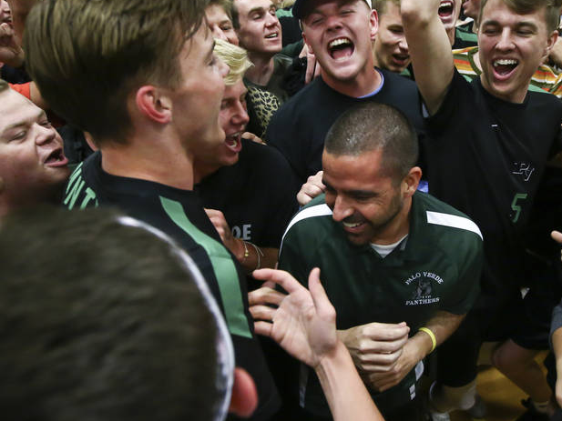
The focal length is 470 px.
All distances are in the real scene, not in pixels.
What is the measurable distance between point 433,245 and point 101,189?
122 centimetres

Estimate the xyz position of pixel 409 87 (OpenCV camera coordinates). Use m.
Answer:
(0.75, -0.71, 2.61)

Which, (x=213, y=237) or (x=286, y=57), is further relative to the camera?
(x=286, y=57)

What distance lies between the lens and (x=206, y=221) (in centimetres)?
138

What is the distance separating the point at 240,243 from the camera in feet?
6.78

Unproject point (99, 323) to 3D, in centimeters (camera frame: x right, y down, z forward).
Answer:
(-21, 14, 61)

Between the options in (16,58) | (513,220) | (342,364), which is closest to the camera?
(342,364)

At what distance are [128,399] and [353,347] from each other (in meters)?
1.23

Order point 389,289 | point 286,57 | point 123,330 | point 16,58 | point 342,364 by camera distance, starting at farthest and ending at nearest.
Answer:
point 286,57 → point 16,58 → point 389,289 → point 342,364 → point 123,330

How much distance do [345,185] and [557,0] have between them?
5.12 ft

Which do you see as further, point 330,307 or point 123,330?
point 330,307

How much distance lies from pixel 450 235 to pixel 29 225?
1.55m

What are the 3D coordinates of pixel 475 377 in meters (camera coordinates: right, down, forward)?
(1.15, 0.99, 2.64)

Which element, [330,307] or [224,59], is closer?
[330,307]

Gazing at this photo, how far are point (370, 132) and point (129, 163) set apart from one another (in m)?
0.82

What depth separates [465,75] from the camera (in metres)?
3.20

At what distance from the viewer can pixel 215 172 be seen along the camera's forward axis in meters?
2.20

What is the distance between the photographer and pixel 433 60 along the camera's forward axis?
1886mm

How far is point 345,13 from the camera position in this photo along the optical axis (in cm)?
247

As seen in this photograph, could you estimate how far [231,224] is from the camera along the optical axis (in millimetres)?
2174

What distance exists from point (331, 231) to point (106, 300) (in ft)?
4.24

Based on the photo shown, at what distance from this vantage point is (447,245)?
185cm

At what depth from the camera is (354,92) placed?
2469mm
